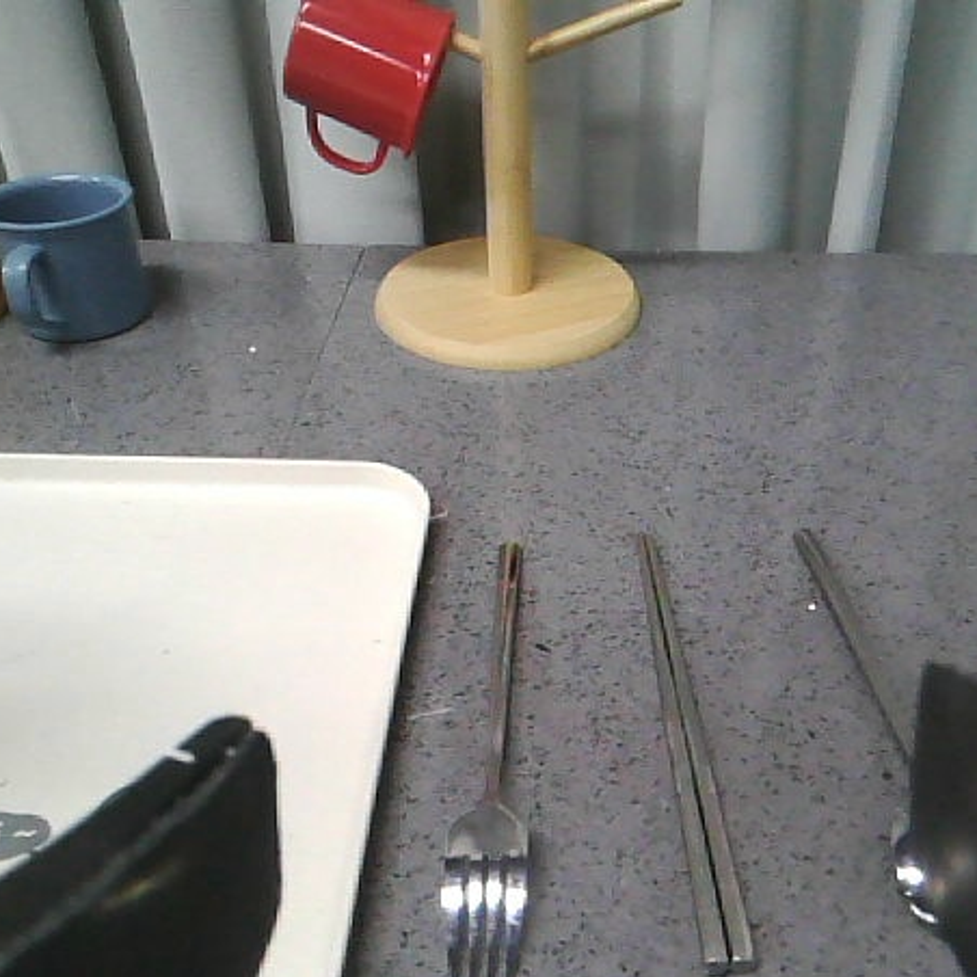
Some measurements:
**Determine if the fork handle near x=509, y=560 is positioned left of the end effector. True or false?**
true

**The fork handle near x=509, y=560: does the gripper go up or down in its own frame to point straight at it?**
down

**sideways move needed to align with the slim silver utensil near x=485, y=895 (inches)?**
left 1.2 inches

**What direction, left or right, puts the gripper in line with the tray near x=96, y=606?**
left

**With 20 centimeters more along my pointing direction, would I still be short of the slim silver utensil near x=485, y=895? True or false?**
false

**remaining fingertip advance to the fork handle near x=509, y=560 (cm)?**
~29.0 centimeters

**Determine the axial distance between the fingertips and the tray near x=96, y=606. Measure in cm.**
~26.0 centimeters

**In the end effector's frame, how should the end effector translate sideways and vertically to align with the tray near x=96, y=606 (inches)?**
left 7.3 inches and down 4.3 inches

